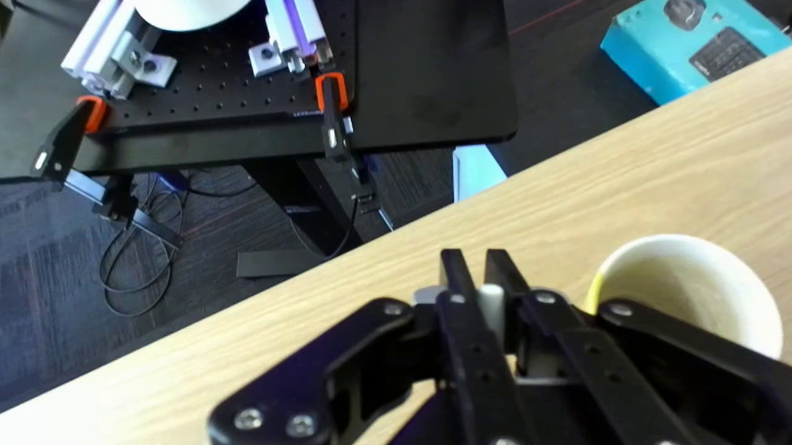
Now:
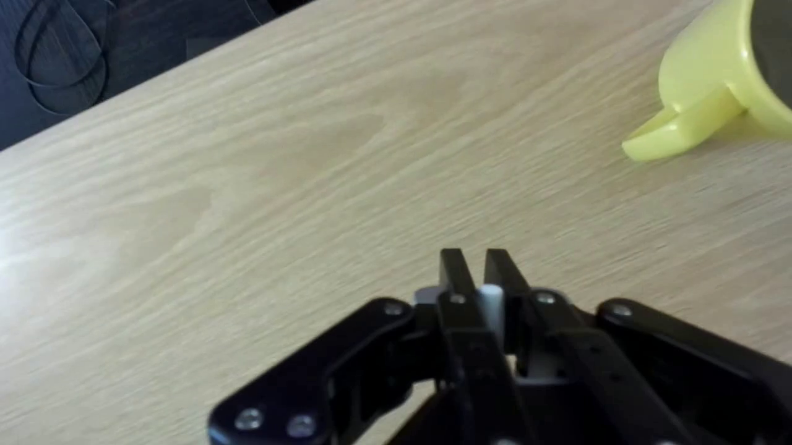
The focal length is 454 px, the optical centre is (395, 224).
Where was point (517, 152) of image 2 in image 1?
hidden
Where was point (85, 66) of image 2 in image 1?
[154, 274]
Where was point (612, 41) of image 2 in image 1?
hidden
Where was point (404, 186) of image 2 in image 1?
hidden
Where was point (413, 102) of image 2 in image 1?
hidden
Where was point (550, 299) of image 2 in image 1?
on the gripper
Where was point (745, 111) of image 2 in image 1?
hidden
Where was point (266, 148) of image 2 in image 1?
hidden
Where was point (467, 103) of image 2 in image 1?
hidden
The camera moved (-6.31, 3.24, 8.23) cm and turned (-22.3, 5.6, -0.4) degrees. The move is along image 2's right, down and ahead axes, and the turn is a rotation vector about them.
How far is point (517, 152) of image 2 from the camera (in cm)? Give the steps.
Match in image 1: hidden, so can't triangulate
Estimated depth ≈ 30.6 cm
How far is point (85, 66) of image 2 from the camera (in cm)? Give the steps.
Match in image 1: (154, 274)
Lens distortion: small
Without the rotation = (154, 274) rotated by (22.3, -5.6, 0.4) degrees = (84, 89)
Shift in y = 89 - 66 = 23 px
Pixels from centre = 89 - 224 = -135 px
Depth = (focal length * move down - pixels from centre * move ahead) / shift = (454 * 3.24 - (-135) * 8.23) / 23 = (1470.96 - (-1111.05)) / 23 = 2582.01 / 23 = 112.3 cm
